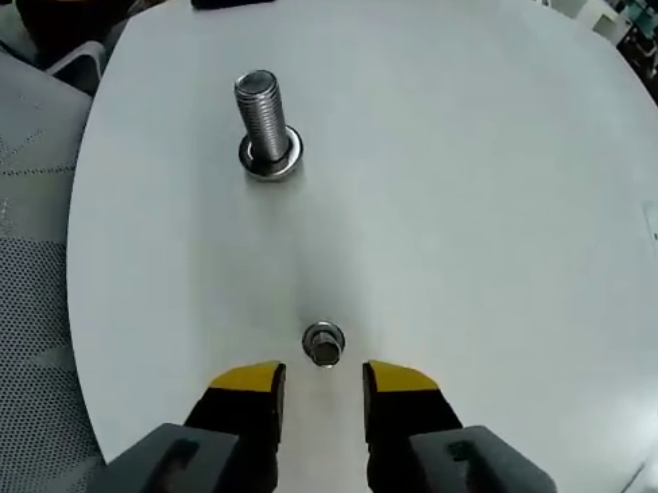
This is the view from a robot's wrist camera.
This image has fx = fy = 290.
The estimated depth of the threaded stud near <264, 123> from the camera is 12.7 cm.
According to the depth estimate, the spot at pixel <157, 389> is 13.0 cm from the camera.
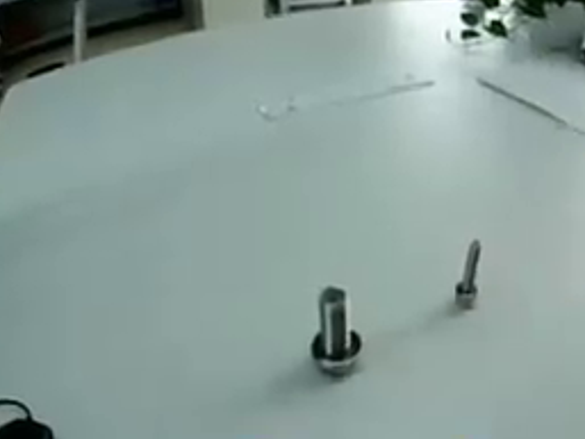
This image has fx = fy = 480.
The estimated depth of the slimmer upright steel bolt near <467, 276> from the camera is 37.0 cm.
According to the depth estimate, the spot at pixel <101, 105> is 81.4 cm from the camera.
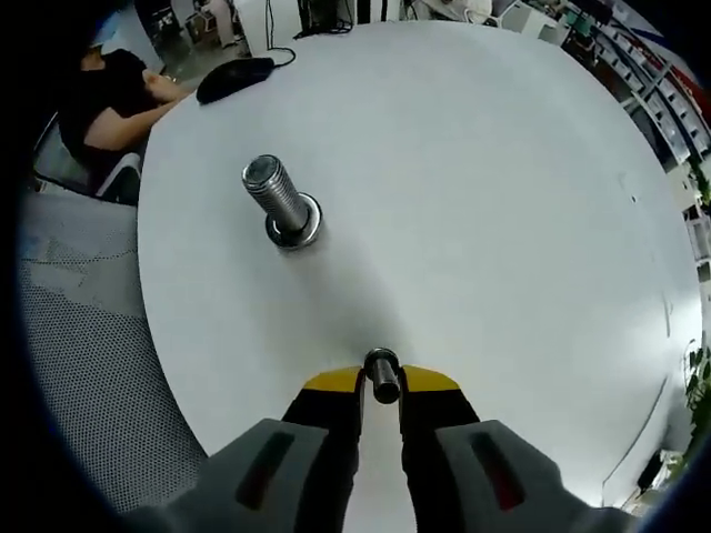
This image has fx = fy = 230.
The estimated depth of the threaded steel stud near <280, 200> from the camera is 9.5 cm.
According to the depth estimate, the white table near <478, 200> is 16.2 cm from the camera.
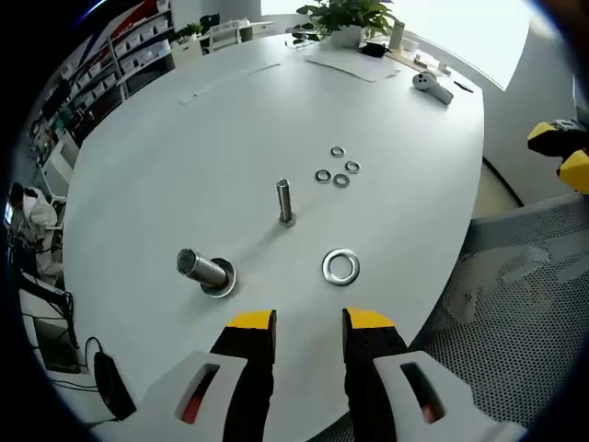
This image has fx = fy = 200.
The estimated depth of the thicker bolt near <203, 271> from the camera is 12.5 cm.
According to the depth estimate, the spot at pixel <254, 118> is 29.1 cm from the camera.
